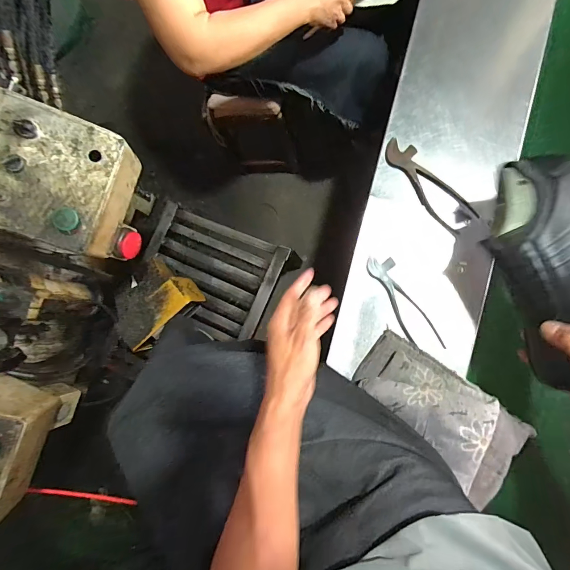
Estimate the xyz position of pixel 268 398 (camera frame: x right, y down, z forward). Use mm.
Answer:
(-18, 124, 387)

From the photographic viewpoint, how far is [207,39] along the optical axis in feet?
2.142

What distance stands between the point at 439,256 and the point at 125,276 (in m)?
0.892

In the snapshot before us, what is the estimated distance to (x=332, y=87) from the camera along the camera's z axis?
0.883 metres

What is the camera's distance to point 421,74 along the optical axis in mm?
635

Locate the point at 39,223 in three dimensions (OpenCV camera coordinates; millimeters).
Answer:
(-443, -110, 639)

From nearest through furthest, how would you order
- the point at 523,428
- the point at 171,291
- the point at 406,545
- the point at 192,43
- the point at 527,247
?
the point at 406,545 → the point at 527,247 → the point at 523,428 → the point at 192,43 → the point at 171,291

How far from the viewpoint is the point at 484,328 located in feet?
1.877

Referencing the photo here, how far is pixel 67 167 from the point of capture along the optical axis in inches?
25.85

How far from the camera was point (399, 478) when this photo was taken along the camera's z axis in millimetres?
410

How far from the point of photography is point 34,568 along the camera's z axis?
0.866 metres

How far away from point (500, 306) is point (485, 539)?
33.6 centimetres

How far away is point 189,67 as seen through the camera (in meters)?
0.676

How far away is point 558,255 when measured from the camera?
0.420 m

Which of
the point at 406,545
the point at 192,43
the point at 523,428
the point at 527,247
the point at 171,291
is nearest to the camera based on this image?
the point at 406,545

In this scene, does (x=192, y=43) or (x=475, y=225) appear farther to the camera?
(x=192, y=43)

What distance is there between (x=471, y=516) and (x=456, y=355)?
248mm

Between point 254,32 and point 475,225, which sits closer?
point 475,225

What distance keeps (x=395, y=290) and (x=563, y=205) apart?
0.246 metres

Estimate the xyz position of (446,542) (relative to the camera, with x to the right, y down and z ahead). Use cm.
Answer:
(15.5, 24.8, 34.1)

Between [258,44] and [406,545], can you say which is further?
[258,44]

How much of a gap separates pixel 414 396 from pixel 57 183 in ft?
2.345

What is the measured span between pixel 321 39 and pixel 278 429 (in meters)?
0.840
